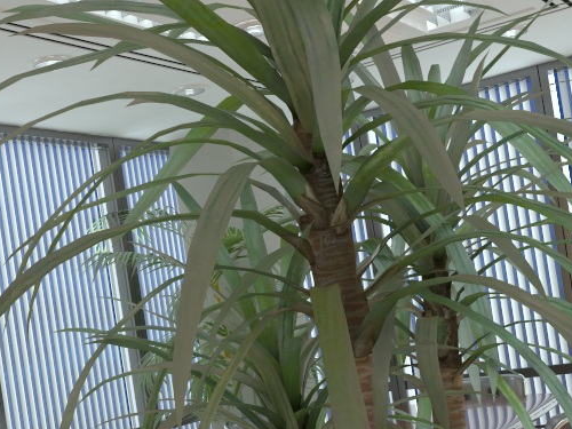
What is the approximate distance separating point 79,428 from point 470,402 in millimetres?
2810

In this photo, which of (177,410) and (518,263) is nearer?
(177,410)

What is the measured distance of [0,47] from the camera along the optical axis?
17.1 ft

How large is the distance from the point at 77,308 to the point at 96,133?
1.34m

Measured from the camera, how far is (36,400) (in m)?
6.83

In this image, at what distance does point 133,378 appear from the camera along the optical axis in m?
7.71

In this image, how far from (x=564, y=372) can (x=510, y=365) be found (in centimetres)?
47

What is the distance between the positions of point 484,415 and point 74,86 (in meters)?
3.12

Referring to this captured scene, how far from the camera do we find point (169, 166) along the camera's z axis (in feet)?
3.92

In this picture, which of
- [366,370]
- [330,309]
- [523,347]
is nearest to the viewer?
[330,309]

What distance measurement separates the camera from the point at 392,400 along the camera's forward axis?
837cm

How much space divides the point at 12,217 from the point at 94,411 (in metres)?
1.57

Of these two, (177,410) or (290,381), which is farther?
(290,381)

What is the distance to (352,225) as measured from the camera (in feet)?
28.7

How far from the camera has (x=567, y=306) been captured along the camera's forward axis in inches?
49.6

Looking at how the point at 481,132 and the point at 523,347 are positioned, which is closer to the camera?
the point at 523,347

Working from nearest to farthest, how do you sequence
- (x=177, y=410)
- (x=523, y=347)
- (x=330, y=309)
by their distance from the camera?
1. (x=177, y=410)
2. (x=330, y=309)
3. (x=523, y=347)

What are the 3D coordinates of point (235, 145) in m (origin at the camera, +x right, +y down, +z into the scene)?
(-0.05, -0.07, 1.01)

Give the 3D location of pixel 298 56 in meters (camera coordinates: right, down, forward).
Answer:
(0.01, -0.14, 0.91)

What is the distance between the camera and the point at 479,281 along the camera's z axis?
0.81 m

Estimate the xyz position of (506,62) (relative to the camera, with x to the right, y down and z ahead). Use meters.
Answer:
(1.59, -1.09, 7.59)

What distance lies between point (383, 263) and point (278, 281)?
657 cm

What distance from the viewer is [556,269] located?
25.9 feet
